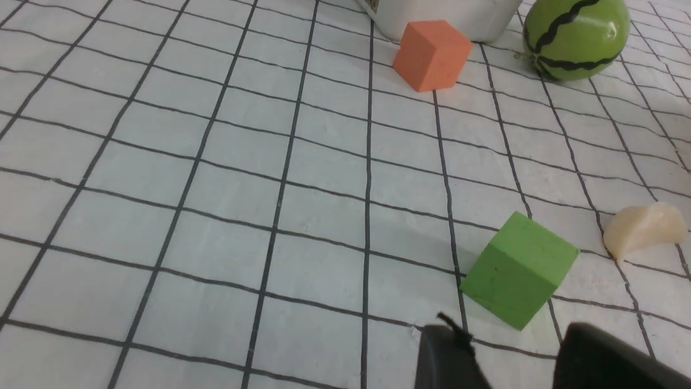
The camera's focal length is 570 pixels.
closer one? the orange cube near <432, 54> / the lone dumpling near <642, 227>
The lone dumpling is closer to the camera.
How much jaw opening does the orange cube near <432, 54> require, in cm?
roughly 4.9cm
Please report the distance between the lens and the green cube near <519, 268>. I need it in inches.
About 10.0in from the camera.
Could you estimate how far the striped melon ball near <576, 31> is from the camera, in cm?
Looks like 42.1cm.
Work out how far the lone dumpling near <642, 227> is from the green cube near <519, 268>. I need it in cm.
About 12.8cm apart.
